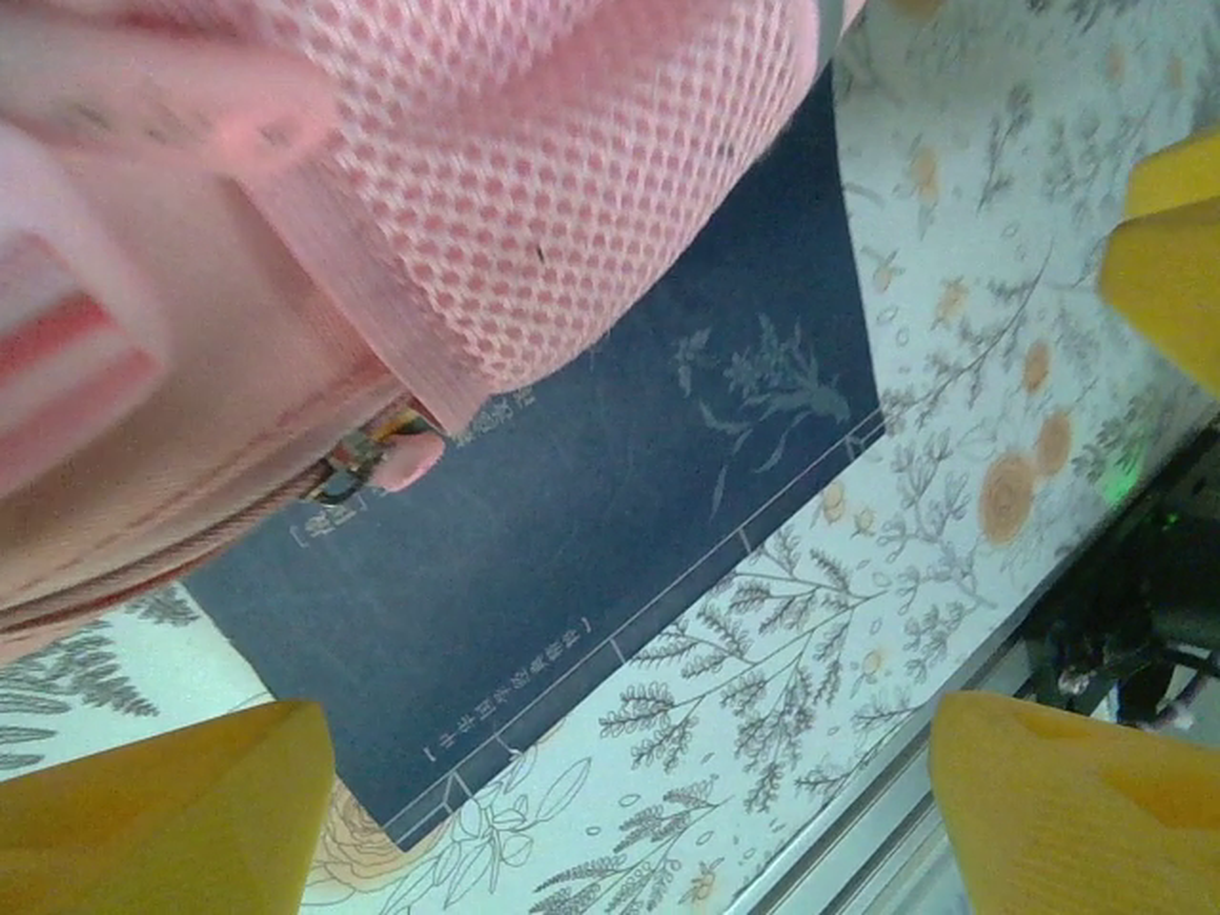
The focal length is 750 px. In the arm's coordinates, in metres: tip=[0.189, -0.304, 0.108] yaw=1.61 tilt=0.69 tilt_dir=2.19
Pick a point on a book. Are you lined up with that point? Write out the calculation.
Book: at (572, 534)
Where the gripper would land if lowered straight down: (407, 584)
Error right in the picture ≈ 0.039 m
Error up in the picture ≈ 0.006 m
Picture right, in the arm's axes = (cos(yaw), sin(yaw)) = (cos(1.61), sin(1.61)) = (-0.039, 0.999)
Picture up, in the arm's axes = (-sin(yaw), cos(yaw)) = (-0.999, -0.039)
Move = error right · picture right + error up · picture up = 0.039 · (-0.039, 0.999) + 0.006 · (-0.999, -0.039) = (-0.008, 0.039) m
Target = tip + move = (0.189, -0.304) + (-0.008, 0.039) = (0.181, -0.265) m
Length of the move = √((-0.008)² + 0.039²) = 0.040 m
Lined up (within 0.02 m)? 0.040 ≥ 0.02, so no
